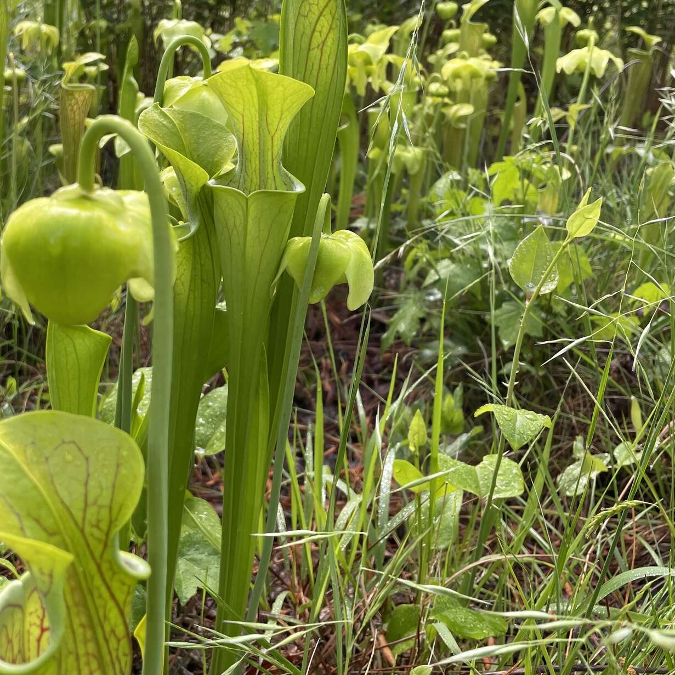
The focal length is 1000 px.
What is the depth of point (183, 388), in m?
0.612
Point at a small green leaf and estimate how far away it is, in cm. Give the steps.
Location: (198, 549)
Edge pixels: (187, 601), (202, 500)
Apparent span = √((202 - 187)² + (601 - 500)²) = 102 px
Actual span ≈ 7.5 cm
Distance from the camera = focal length × actual span / apparent span = 1000 × 7.5 / 102 = 73.5 cm
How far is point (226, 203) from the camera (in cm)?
55.5
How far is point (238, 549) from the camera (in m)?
0.630
